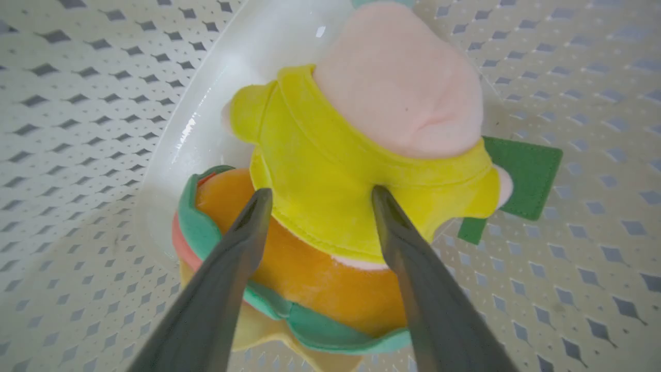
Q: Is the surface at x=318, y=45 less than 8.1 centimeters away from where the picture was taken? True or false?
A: false
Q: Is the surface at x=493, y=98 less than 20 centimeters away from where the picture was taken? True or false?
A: true
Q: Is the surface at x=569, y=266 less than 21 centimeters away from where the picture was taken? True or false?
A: true
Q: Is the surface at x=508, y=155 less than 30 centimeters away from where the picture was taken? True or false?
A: true
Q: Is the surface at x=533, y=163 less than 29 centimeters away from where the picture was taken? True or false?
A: true
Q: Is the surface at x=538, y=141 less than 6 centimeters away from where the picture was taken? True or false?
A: false
